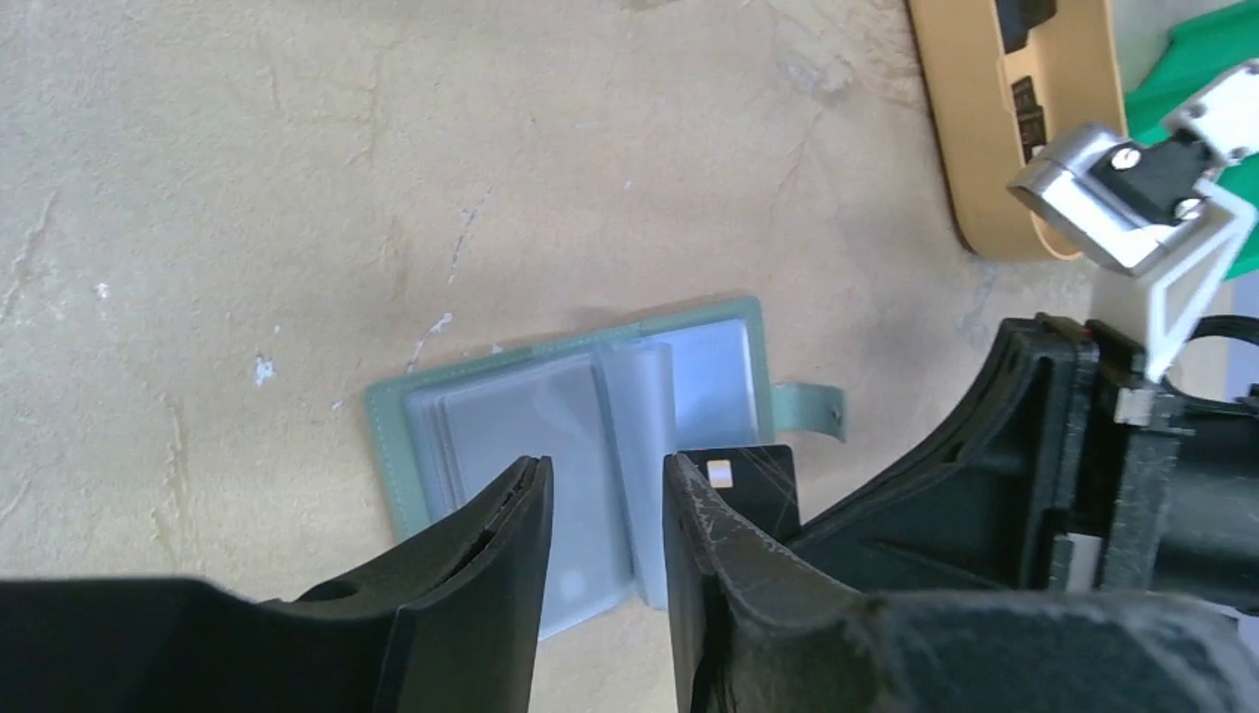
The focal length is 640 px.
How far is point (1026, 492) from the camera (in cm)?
18.4
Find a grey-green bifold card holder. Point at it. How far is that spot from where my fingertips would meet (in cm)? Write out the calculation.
Where the fingertips would meet: at (605, 470), depth: about 14.8 cm
Grey-green bifold card holder: at (605, 400), depth: about 22.7 cm
Ahead = object depth - fingertip depth = 22.7 - 14.8 = 7.9 cm
Right of the fingertips: about -0.4 cm
Down from the fingertips: about -1.2 cm
Distance = sqrt(ahead^2 + right^2 + down^2) = sqrt(7.9^2 + (-0.4)^2 + (-1.2)^2) = 8.0 cm
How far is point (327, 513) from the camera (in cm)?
19.8
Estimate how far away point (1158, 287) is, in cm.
16.3
